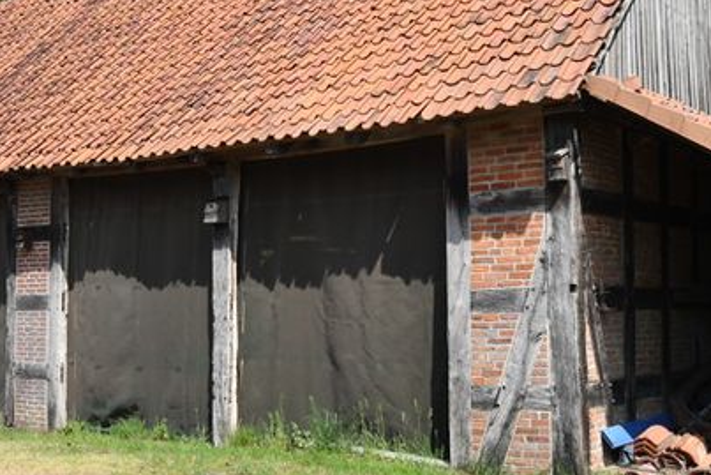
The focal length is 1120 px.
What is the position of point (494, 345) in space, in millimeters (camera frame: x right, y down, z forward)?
(1118, 859, 8991)

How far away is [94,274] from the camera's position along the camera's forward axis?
1236 centimetres

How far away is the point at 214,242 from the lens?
36.6 feet

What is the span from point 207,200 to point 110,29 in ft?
16.4

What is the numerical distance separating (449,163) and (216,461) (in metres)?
3.27

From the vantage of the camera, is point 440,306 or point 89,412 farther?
point 89,412

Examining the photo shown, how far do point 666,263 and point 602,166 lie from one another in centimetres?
158

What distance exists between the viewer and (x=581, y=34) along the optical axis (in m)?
8.96

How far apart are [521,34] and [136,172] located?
4.54 meters

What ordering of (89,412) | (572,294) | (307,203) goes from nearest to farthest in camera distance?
(572,294) → (307,203) → (89,412)

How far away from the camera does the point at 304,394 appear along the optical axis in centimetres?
1049

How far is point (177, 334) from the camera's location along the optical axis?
1159cm

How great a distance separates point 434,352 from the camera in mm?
9519

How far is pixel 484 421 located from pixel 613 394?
1.15 metres

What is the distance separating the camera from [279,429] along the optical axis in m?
10.6

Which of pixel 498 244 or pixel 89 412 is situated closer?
pixel 498 244

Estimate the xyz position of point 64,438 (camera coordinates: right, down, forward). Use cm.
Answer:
(-304, 210, 1196)

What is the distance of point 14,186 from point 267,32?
3.44 metres

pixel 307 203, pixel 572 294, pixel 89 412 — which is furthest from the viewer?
pixel 89 412

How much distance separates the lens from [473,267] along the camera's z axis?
9.14m

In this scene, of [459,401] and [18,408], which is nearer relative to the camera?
[459,401]

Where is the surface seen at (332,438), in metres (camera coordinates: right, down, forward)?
(-0.20, 1.80, 10.18)

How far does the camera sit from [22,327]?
1301 centimetres
